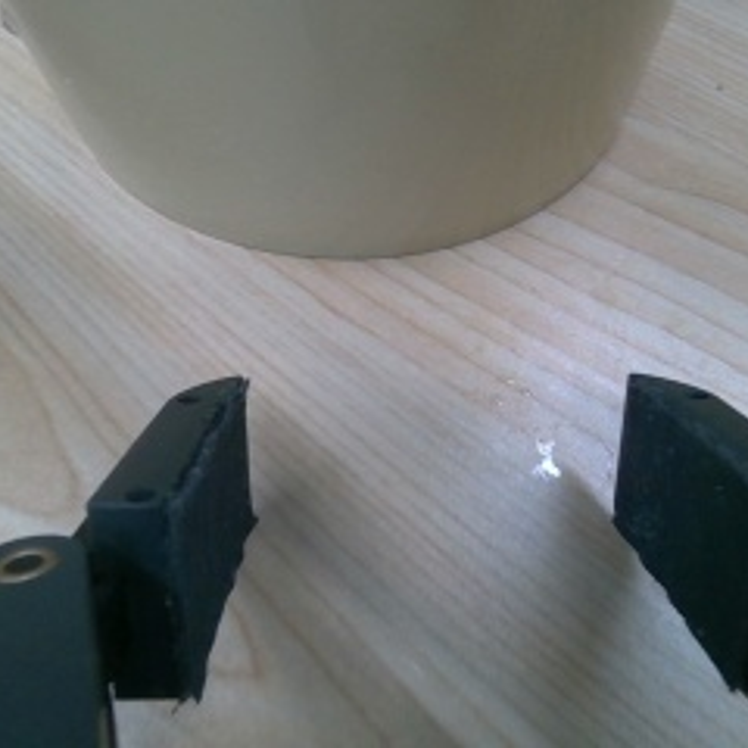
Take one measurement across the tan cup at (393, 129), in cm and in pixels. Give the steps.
Real span ~ 10.6 cm
Endpoints: (79, 129), (615, 129)
Apparent span = 615 - 79 = 536 px
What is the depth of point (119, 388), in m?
0.119
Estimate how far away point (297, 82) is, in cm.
9.7
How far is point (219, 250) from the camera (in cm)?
13.3
